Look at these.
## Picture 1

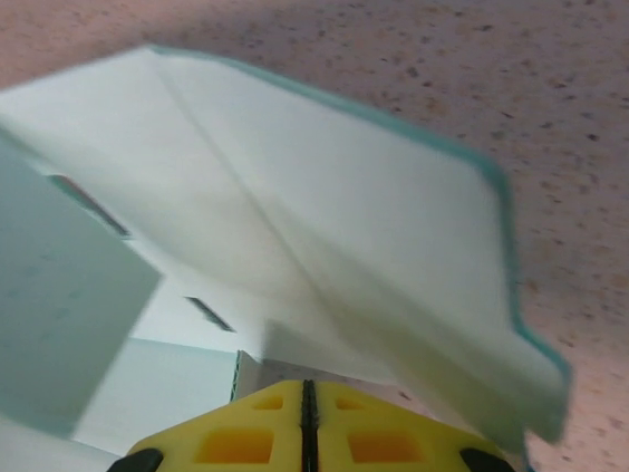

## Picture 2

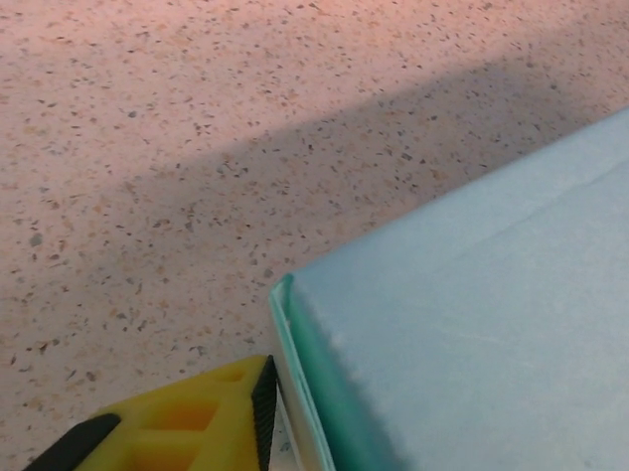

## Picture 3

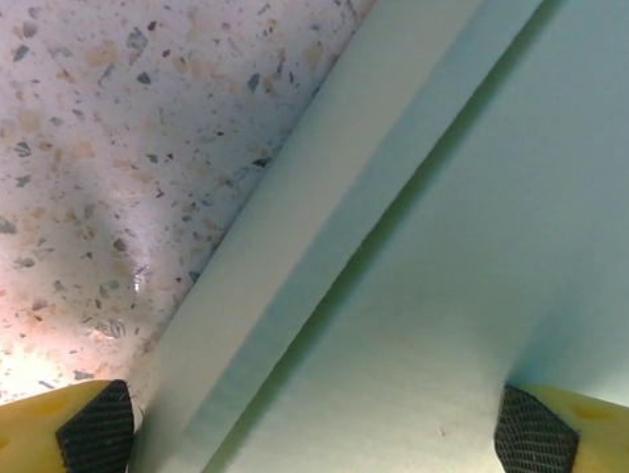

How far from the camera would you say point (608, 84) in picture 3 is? I'd say 73 mm.
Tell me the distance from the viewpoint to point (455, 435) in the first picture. It's roughly 66 mm from the lens.
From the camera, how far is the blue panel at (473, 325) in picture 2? 77 mm, roughly.
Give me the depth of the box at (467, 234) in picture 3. 75 mm from the camera.
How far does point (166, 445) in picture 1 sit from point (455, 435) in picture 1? That's roughly 43 mm.
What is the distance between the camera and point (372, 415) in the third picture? Maybe 85 mm.
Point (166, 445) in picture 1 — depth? 63 mm from the camera.
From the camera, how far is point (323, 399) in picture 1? I'd estimate 79 mm.
